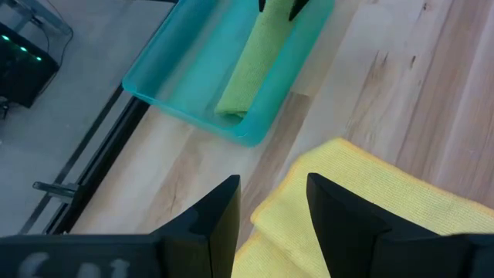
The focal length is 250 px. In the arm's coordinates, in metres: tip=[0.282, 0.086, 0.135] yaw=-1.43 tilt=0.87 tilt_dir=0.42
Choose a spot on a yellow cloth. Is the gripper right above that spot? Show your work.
Yellow cloth: at (280, 253)
Going straight down, the gripper lands at: (308, 230)
Error right in the picture ≈ -0.027 m
Error up in the picture ≈ -0.019 m
Picture right, in the arm's axes = (cos(yaw), sin(yaw)) = (cos(-1.43), sin(-1.43)) = (0.140, -0.990)
Picture up, in the arm's axes = (-sin(yaw), cos(yaw)) = (0.990, 0.140)
Move = error right · picture right + error up · picture up = -0.027 · (0.140, -0.990) + (-0.019) · (0.990, 0.140) = (-0.023, 0.024) m
Goal = tip + move = (0.282, 0.086) + (-0.023, 0.024) = (0.259, 0.110) m
Distance to move = √((-0.023)² + 0.024²) = 0.033 m
Lined up (within 0.02 m)? 0.033 ≥ 0.02, so no
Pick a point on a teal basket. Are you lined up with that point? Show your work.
Teal basket: at (177, 77)
Going straight down, the gripper lands at: (308, 230)
Error right in the picture ≈ -0.161 m
Error up in the picture ≈ 0.215 m
Picture right, in the arm's axes = (cos(yaw), sin(yaw)) = (cos(-1.43), sin(-1.43)) = (0.140, -0.990)
Picture up, in the arm's axes = (-sin(yaw), cos(yaw)) = (0.990, 0.140)
Move = error right · picture right + error up · picture up = -0.161 · (0.140, -0.990) + 0.215 · (0.990, 0.140) = (0.190, 0.189) m
Goal = tip + move = (0.282, 0.086) + (0.190, 0.189) = (0.472, 0.275) m
Distance to move = √(0.190² + 0.189²) = 0.268 m
Lined up (within 0.02 m)? 0.268 ≥ 0.02, so no
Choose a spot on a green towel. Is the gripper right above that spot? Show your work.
Green towel: at (272, 30)
Going straight down, the gripper lands at: (308, 230)
Error right in the picture ≈ -0.014 m
Error up in the picture ≈ 0.221 m
Picture right, in the arm's axes = (cos(yaw), sin(yaw)) = (cos(-1.43), sin(-1.43)) = (0.140, -0.990)
Picture up, in the arm's axes = (-sin(yaw), cos(yaw)) = (0.990, 0.140)
Move = error right · picture right + error up · picture up = -0.014 · (0.140, -0.990) + 0.221 · (0.990, 0.140) = (0.217, 0.045) m
Goal = tip + move = (0.282, 0.086) + (0.217, 0.045) = (0.499, 0.131) m
Distance to move = √(0.217² + 0.045²) = 0.222 m
Lined up (within 0.02 m)? 0.222 ≥ 0.02, so no
